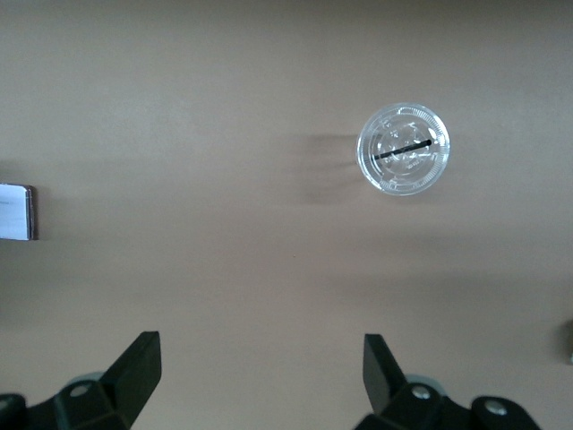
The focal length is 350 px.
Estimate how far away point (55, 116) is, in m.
0.52
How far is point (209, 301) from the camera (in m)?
0.55
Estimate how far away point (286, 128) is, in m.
0.51
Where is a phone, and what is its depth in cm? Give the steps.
Position in the image: (16, 196)
Opposite edges: (18, 184), (18, 239)
Apparent size = 239 − 184 = 55 px
True size ≈ 8.5 cm
Distance = focal length × true size ÷ apparent size = 350 × 8.5 ÷ 55 = 54.1 cm
